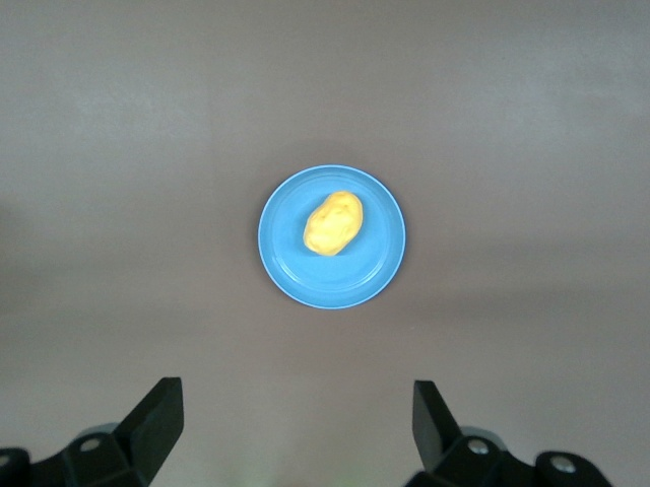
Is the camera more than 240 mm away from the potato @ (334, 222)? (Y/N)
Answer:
Y
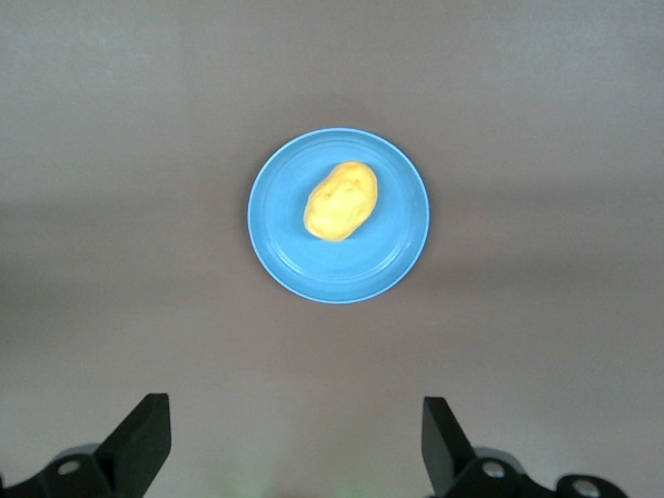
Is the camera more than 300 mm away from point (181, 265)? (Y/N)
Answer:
Y
